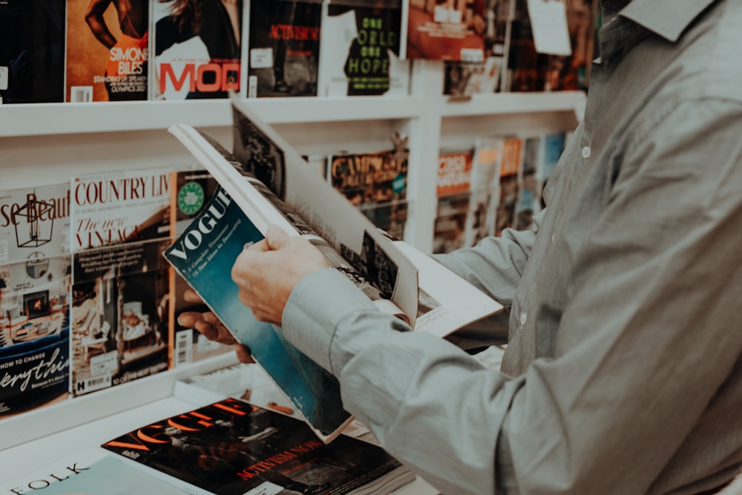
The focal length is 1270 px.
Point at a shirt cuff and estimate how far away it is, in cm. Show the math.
Position in the image: (321, 313)
Edges: (303, 352), (340, 273)
Size in pixels = sqrt((340 - 303)^2 + (352 - 273)^2) = 87 px
True size ≈ 8.0 cm
Distance = focal length * true size / size in pixels = 1270 * 8.0 / 87 = 116.8 cm
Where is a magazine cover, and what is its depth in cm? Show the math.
Position in the image: (236, 317)
Edges: (194, 221), (334, 435)
Size in pixels = sqrt((334 - 194)^2 + (435 - 221)^2) = 256 px
True size ≈ 26.7 cm
Distance = focal length * true size / size in pixels = 1270 * 26.7 / 256 = 132.5 cm
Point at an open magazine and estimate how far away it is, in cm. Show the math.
Position in the image: (328, 227)
Edges: (171, 132), (447, 334)
Size in pixels = sqrt((447 - 171)^2 + (334 - 132)^2) = 342 px
True size ≈ 34.9 cm
Distance = focal length * true size / size in pixels = 1270 * 34.9 / 342 = 129.6 cm
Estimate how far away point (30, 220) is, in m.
1.411
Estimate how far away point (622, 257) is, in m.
1.041
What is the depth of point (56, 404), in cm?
148.2
